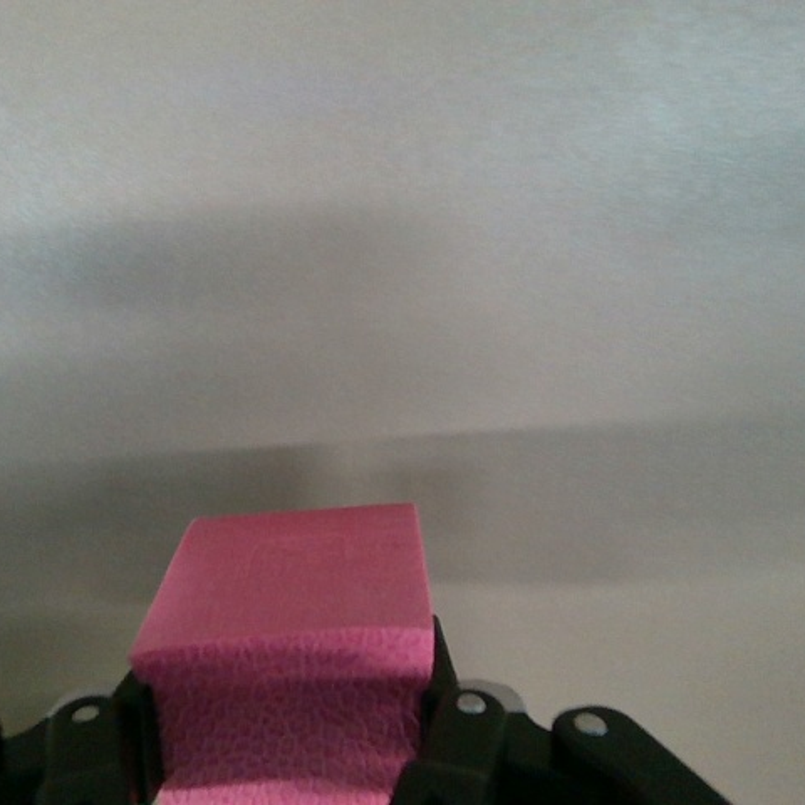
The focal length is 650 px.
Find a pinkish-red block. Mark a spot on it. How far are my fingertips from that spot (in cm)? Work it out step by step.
Where the fingertips would meet: pixel (301, 641), depth ≈ 16.4 cm
Pinkish-red block: pixel (282, 653), depth ≈ 11.6 cm
Forward = object depth - fingertip depth = 11.6 - 16.4 = -4.8 cm
Right of the fingertips ≈ 0.0 cm
Down from the fingertips ≈ -1.5 cm
Distance = sqrt(forward^2 + right^2 + down^2) = sqrt((-4.8)^2 + 0.0^2 + (-1.5)^2) = 5.0 cm
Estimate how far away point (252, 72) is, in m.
0.207
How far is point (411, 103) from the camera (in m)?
0.205
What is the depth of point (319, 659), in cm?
11.6
